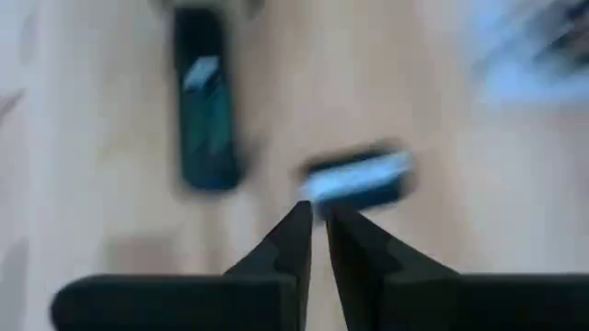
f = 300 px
Operator: How far from the camera would you say the small dark cover at 354,178 is (mm)?
Robot: 194mm.
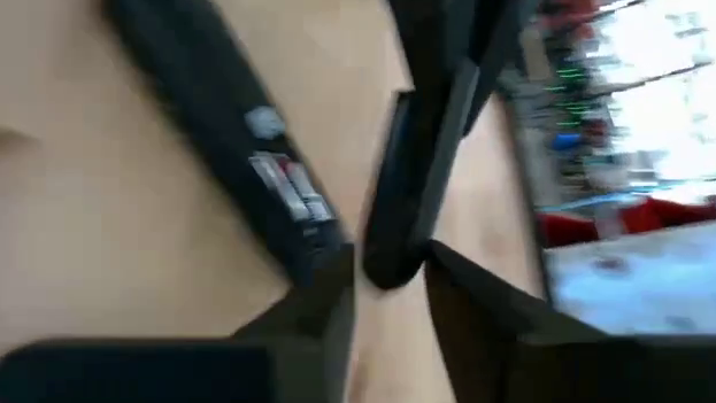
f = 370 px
Operator: How far from the camera would you say the black remote at 209,119 is (mm)?
Robot: 140mm.
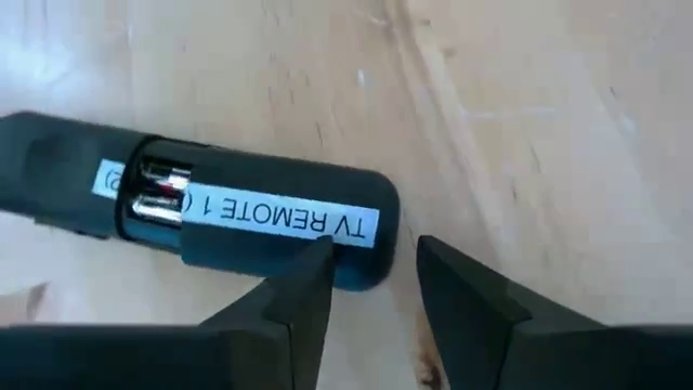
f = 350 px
Operator: How far from the camera would you say pixel 290,105 is (mm)?
Robot: 139mm.
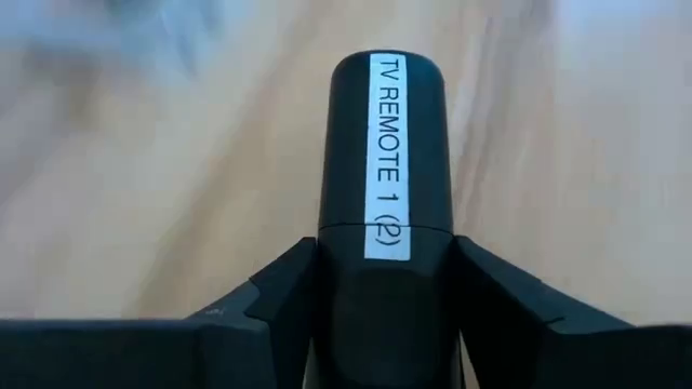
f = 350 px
Operator: How far from the camera would you say pixel 215,59 is (mm)?
Robot: 229mm.
